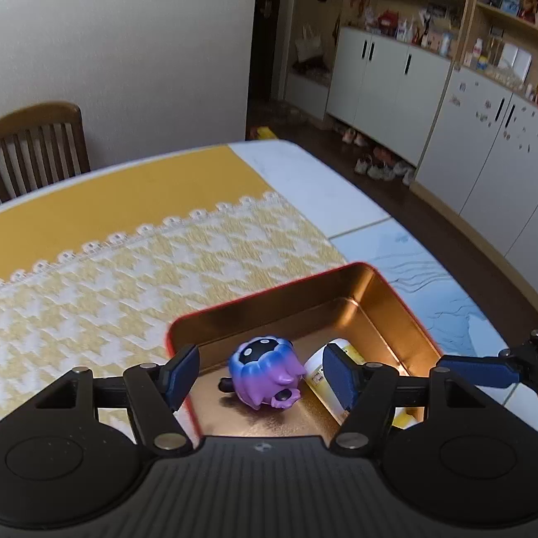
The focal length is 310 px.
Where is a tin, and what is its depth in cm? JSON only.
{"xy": [298, 290], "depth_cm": 25.0}
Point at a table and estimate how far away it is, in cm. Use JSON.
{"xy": [319, 186], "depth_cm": 45.4}
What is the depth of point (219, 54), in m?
0.949
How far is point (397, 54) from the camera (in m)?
1.496
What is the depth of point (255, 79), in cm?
257.1
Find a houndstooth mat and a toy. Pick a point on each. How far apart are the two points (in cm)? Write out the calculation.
Houndstooth mat: pixel (108, 302), depth ~ 28.3 cm
Toy: pixel (263, 373), depth ~ 19.6 cm
Offset in the image plane ~ 15.9 cm
Depth offset = 28.3 - 19.6 = 8.7 cm
Distance = sqrt(offset in the image plane**2 + depth offset**2) = sqrt(15.9**2 + 8.7**2) = 18.1 cm
